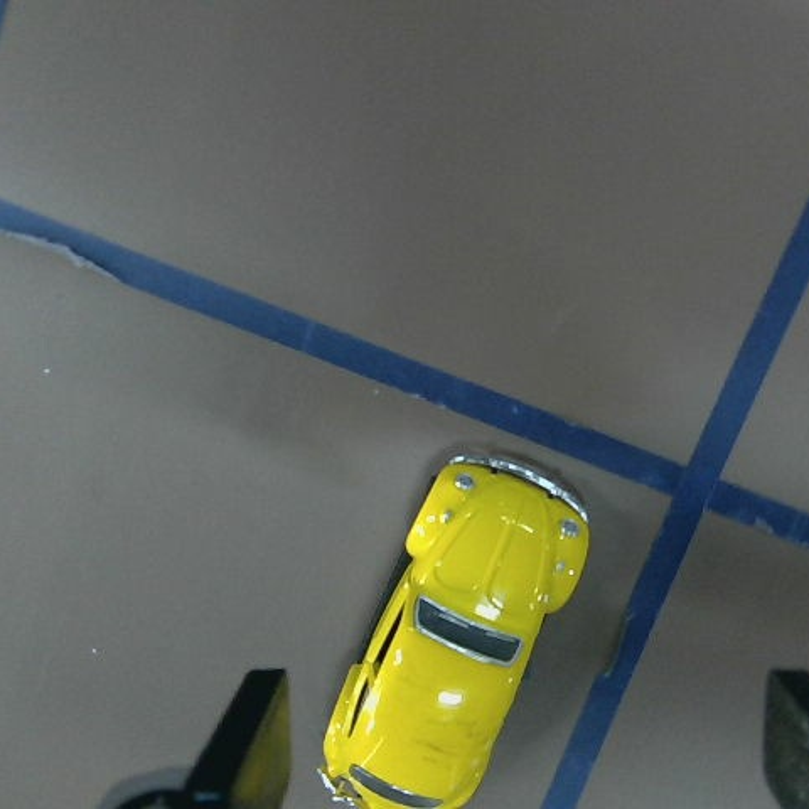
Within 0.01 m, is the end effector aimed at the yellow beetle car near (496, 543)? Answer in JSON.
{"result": false}
